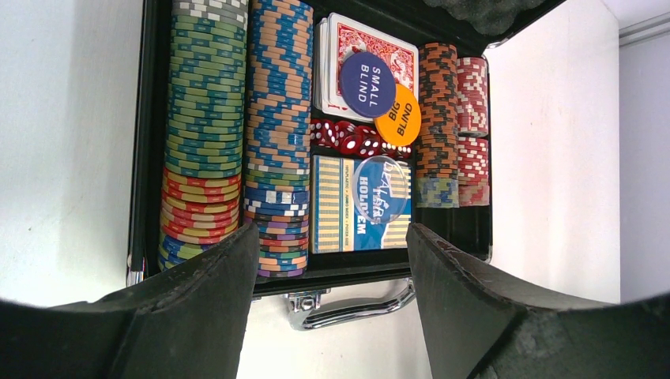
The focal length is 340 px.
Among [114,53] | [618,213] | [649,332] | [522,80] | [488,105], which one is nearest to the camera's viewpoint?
[649,332]

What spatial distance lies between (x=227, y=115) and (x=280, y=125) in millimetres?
31

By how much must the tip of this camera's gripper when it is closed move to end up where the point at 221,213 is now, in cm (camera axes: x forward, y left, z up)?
(2.6, 5.8, 0.6)

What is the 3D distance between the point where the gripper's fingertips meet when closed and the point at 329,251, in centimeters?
8.2

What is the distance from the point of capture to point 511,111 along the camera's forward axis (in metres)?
0.424

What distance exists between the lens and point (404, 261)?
260 millimetres

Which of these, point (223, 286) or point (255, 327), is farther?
point (255, 327)

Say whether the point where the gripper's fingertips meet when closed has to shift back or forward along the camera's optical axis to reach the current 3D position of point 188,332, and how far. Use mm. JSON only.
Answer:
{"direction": "back", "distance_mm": 71}

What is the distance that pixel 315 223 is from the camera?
22.4 centimetres

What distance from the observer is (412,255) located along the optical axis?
0.457ft

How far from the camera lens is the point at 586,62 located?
0.572m

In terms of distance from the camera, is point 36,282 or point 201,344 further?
point 36,282

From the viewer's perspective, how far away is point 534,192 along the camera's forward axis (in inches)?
17.63

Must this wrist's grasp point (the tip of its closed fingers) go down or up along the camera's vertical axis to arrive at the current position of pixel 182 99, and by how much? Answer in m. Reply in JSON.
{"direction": "up", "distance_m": 0.064}

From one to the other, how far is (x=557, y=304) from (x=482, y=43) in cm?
31.9

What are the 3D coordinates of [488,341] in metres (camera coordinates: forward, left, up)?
(0.070, -0.032, -0.031)

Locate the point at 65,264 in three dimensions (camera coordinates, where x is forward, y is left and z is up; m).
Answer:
(0.170, 0.137, -0.038)

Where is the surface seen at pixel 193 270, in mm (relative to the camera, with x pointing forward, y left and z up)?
(92, 39, -22)

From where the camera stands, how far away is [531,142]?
449 millimetres

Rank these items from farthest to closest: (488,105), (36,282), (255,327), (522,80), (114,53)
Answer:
1. (522,80)
2. (488,105)
3. (255,327)
4. (114,53)
5. (36,282)

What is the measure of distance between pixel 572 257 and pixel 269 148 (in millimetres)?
516

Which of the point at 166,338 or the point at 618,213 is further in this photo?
the point at 618,213

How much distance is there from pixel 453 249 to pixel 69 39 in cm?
21.3

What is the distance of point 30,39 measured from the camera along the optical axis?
0.167 meters

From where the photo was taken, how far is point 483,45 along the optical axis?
0.321 metres

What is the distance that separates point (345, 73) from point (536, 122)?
1.134 feet

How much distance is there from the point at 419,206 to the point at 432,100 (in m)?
0.087
